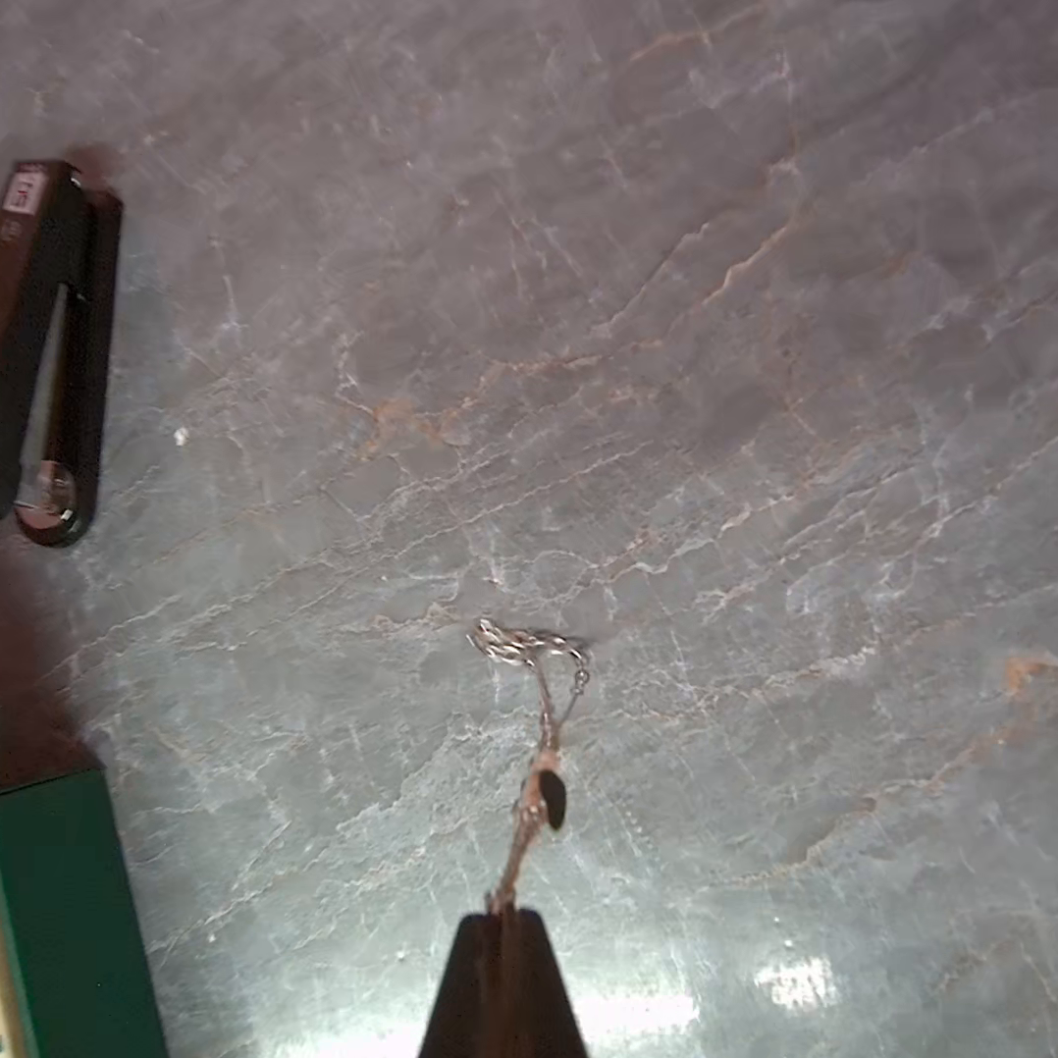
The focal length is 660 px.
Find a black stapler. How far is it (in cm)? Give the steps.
Position in the image: (24, 355)
Endpoints: (1, 518), (45, 160)
Size in pixels = √((45 − 1)² + (518 − 160)²) = 361 px
True size ≈ 14.1 cm
Depth = focal length × true size / size in pixels = 660 × 14.1 / 361 = 25.8 cm
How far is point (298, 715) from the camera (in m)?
0.277
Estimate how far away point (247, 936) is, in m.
0.273
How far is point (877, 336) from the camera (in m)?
0.253
